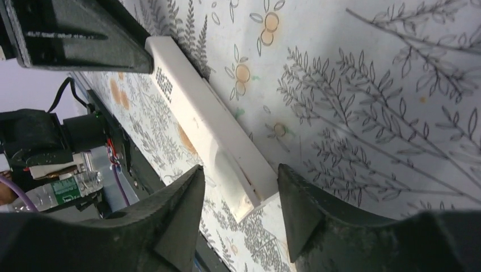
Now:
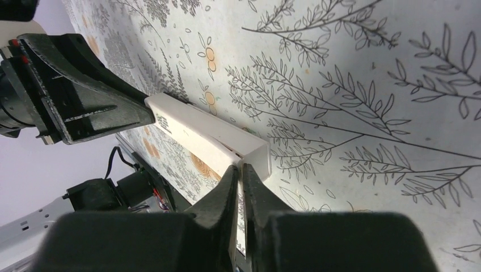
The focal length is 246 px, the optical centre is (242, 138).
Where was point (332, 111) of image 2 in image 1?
[430, 156]
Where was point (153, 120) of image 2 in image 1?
[151, 71]
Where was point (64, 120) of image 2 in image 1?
[26, 32]
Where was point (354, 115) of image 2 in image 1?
[463, 171]
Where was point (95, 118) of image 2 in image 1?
[71, 43]
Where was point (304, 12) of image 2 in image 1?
[470, 29]
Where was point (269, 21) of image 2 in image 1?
[400, 18]
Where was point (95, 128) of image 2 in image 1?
[67, 57]
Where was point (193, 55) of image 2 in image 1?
[241, 13]
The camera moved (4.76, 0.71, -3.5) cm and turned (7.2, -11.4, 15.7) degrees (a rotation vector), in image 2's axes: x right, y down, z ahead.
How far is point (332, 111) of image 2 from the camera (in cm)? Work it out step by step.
Match in image 1: (430, 156)
Lens distortion: small
Corrected for the turn = (430, 156) rotated by (-7.2, 11.4, -15.7) degrees = (525, 124)
Shift in x = 525 - 332 = 193 px
Pixels from centre = 525 - 242 = 283 px
Depth = (focal length * move right - pixels from centre * move ahead) / shift = (246 * 4.76 - 283 * (-3.5)) / 193 = (1170.96 - (-990.5)) / 193 = 2161.46 / 193 = 11.2 cm
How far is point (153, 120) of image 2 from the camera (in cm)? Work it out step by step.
Match in image 1: (151, 71)
Lens distortion: small
Corrected for the turn = (151, 71) rotated by (-7.2, 11.4, -15.7) degrees = (195, 124)
Shift in x = 195 - 153 = 42 px
Pixels from centre = 195 - 242 = -47 px
Depth = (focal length * move right - pixels from centre * move ahead) / shift = (246 * 4.76 - (-47) * (-3.5)) / 42 = (1170.96 - 164.5) / 42 = 1006.46 / 42 = 24.0 cm
